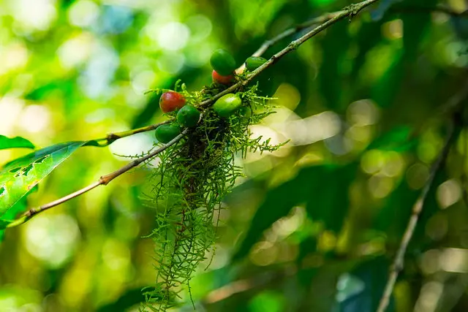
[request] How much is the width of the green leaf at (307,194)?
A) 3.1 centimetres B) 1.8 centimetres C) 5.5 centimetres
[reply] C)
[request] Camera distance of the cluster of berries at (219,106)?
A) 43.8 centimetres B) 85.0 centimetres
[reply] A)
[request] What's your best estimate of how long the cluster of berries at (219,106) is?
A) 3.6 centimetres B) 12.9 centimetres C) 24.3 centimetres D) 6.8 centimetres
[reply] D)
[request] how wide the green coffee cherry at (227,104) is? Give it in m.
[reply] 0.010 metres
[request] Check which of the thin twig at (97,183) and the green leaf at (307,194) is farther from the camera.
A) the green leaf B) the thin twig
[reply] A)
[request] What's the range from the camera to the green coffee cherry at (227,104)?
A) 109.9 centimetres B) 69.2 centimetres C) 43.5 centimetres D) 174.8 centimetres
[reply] C)
